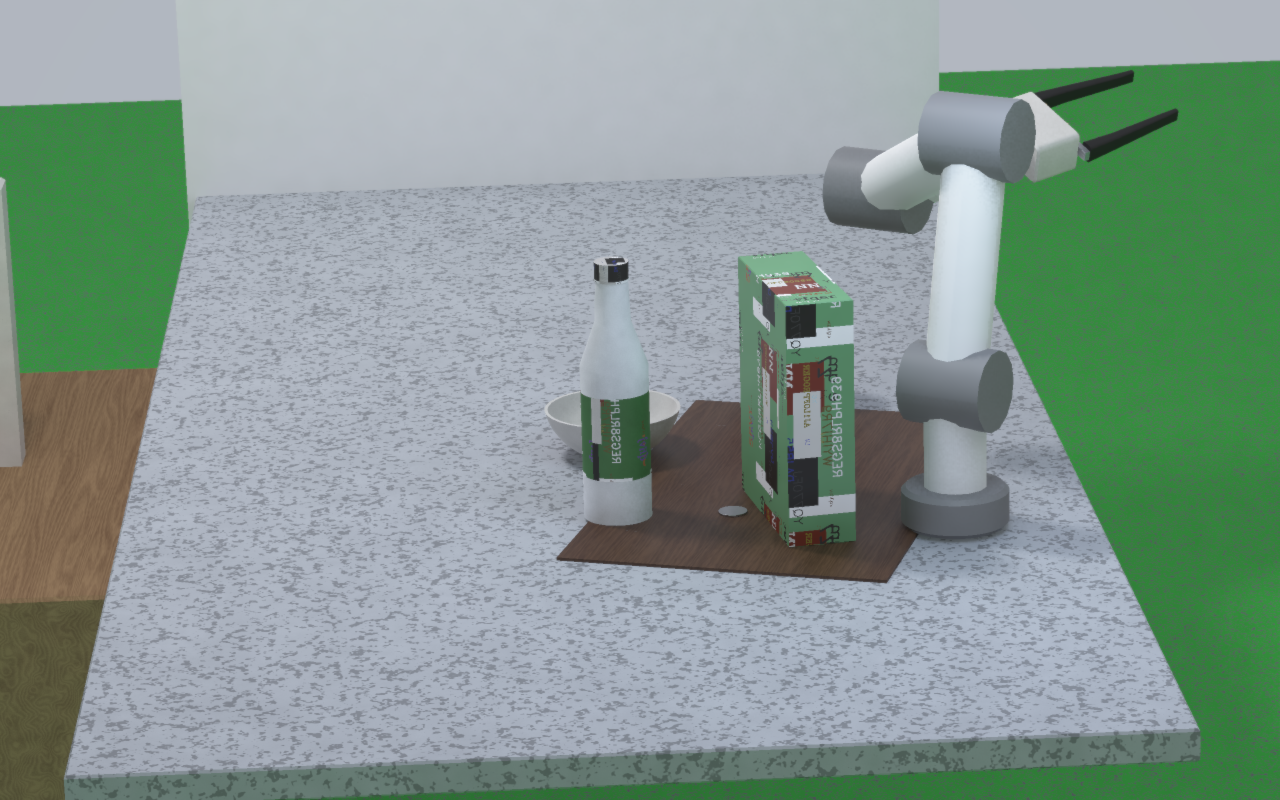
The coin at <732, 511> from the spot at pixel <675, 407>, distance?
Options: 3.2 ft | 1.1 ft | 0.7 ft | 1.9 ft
0.7 ft

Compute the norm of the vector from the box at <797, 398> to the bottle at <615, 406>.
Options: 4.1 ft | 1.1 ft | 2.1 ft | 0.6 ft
0.6 ft

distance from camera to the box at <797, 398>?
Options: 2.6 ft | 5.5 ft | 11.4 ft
11.4 ft

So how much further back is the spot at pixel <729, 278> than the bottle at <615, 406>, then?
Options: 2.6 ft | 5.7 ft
2.6 ft

